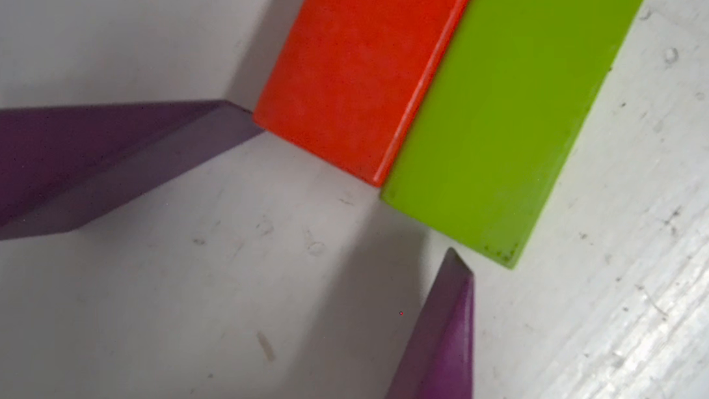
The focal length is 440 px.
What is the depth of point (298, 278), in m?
0.117
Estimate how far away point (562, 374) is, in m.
0.113
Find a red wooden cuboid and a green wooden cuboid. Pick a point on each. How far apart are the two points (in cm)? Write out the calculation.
Red wooden cuboid: pixel (378, 12), depth ≈ 8.5 cm
Green wooden cuboid: pixel (514, 78), depth ≈ 8.3 cm
Offset across the image ≈ 2.9 cm
Depth offset = 8.5 - 8.3 = 0.2 cm
Straight-line distance = √(offset across the image² + depth offset²) = √(2.9² + 0.2²) = 2.9 cm
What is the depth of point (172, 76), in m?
0.118
